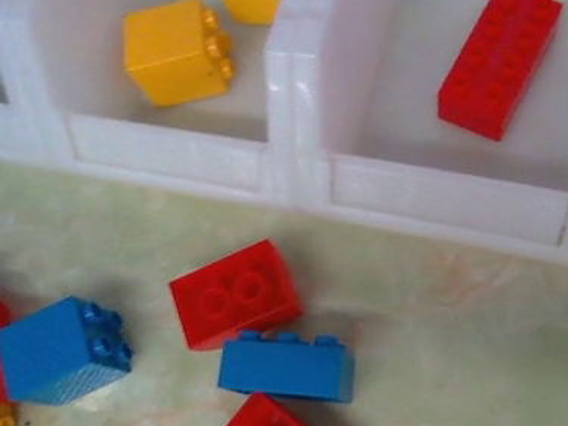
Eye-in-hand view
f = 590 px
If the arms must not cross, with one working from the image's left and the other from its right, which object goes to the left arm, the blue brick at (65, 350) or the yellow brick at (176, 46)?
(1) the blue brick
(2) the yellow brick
1
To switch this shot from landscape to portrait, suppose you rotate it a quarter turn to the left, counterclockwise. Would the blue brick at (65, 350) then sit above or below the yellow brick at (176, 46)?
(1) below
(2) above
1
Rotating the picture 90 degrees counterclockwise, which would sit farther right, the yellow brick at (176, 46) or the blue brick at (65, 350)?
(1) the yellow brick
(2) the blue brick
2
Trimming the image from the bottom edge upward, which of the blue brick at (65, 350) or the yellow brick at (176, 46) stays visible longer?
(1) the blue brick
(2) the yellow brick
2
